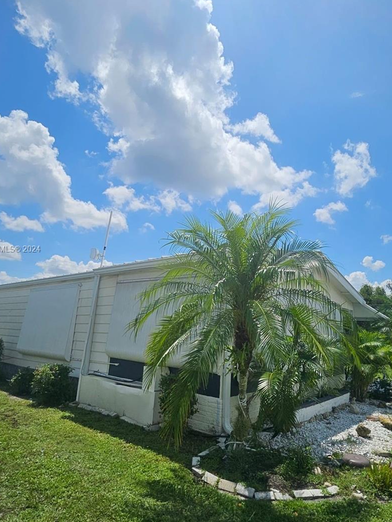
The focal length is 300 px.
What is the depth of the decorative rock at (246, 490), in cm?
388.5
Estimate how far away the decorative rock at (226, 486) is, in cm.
401.6
